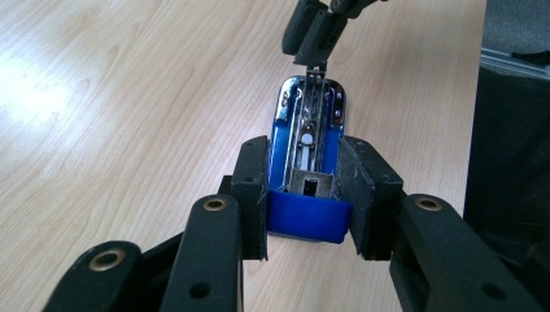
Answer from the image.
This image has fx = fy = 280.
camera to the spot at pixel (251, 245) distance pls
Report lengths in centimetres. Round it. 8 centimetres
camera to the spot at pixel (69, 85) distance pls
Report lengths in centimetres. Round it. 27 centimetres
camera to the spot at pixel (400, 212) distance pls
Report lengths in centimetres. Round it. 7 centimetres
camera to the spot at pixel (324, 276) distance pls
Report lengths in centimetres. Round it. 19 centimetres
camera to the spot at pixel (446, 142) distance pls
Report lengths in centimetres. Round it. 23 centimetres
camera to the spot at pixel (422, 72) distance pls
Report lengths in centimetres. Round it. 27 centimetres
